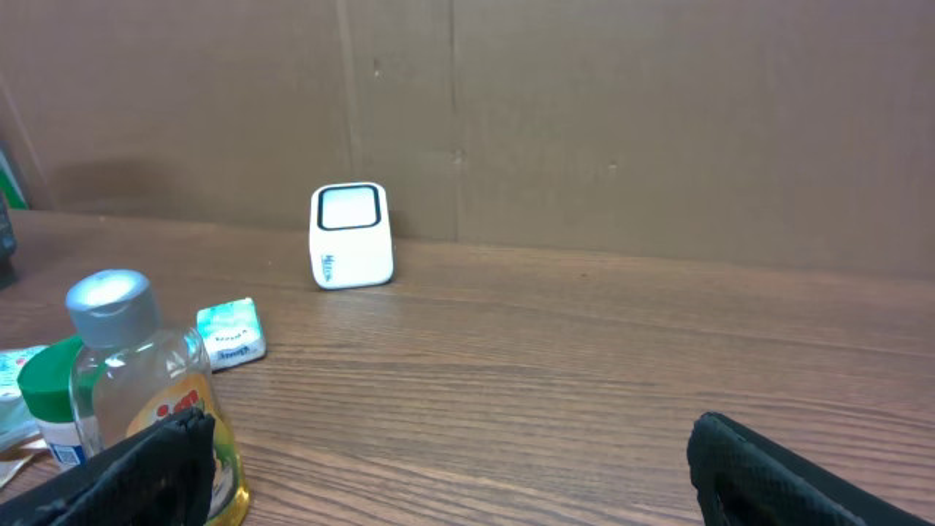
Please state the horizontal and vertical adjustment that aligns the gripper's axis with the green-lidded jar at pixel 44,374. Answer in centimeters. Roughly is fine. left 25 centimeters / down 10 centimeters
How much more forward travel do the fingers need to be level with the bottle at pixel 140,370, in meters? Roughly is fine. approx. 0.10 meters
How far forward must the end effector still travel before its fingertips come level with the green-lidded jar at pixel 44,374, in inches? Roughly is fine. approx. 6 inches
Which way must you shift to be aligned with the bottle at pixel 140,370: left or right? left
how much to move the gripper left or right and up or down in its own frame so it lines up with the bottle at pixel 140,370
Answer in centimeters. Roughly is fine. left 15 centimeters / down 6 centimeters
